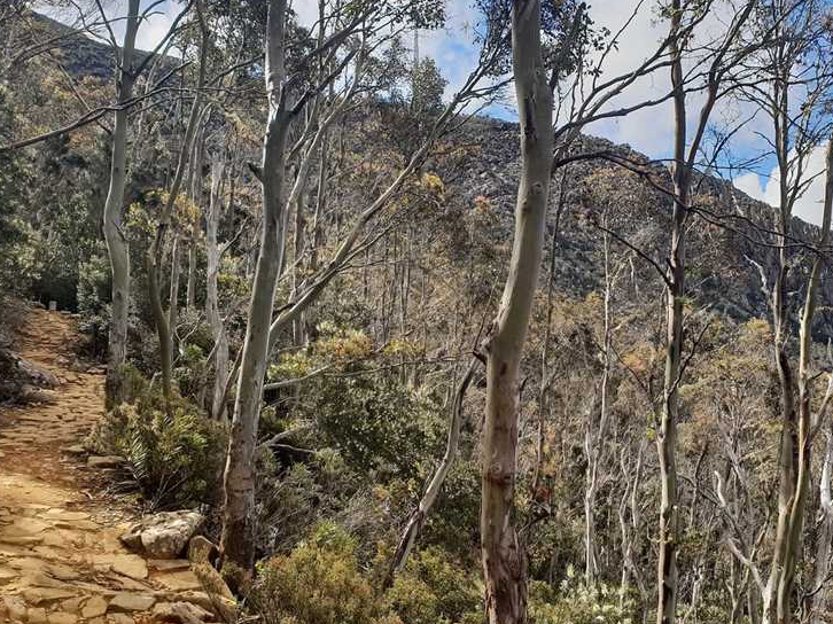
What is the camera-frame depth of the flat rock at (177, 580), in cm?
403.1
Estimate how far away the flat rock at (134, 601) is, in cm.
358.6
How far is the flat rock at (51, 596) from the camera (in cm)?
345.7
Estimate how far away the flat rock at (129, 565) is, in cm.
408.6
